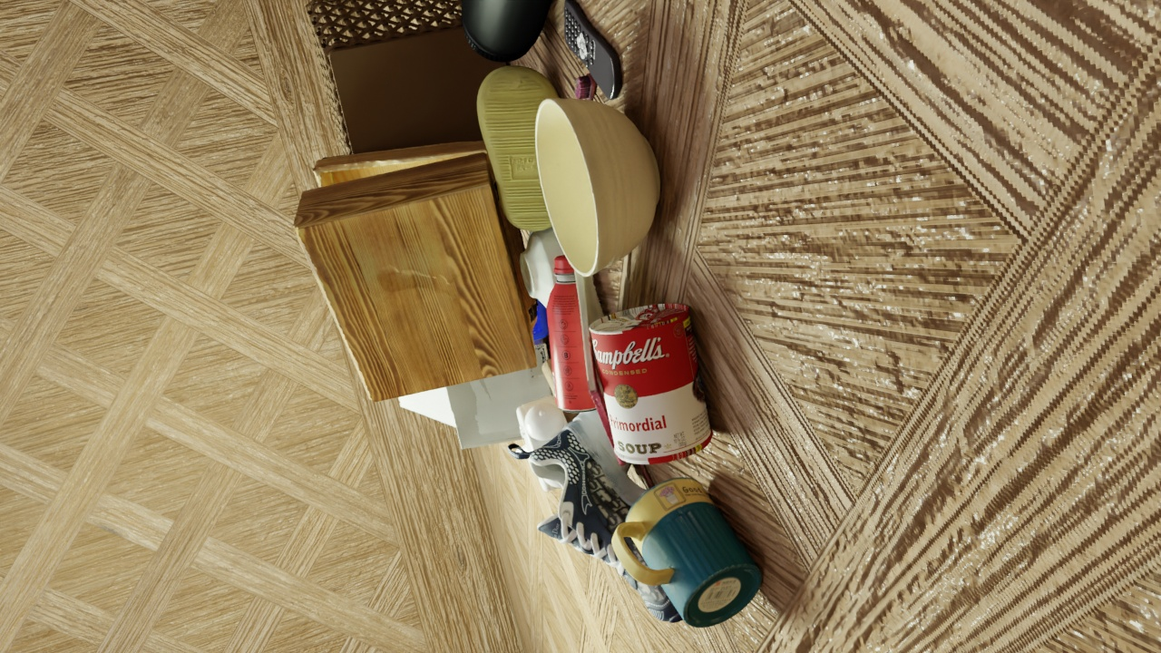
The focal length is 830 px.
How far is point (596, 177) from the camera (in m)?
0.67
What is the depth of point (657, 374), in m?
0.67
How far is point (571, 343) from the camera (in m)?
0.92
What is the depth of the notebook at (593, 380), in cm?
82.6
